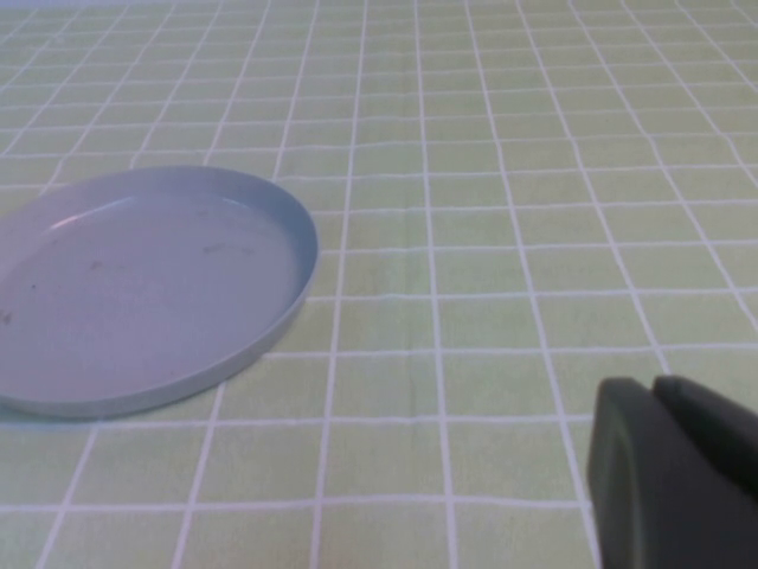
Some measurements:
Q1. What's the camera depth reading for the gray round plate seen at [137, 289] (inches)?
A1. 14.7 inches

